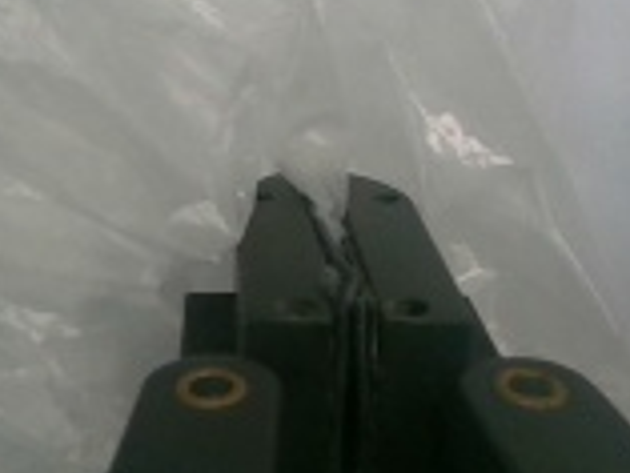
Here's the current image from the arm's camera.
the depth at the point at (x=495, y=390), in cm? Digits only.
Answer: 7.5
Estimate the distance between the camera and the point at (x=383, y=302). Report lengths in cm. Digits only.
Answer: 8.3
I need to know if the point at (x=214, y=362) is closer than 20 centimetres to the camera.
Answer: Yes.
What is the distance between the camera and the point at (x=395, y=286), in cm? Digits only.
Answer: 8.5
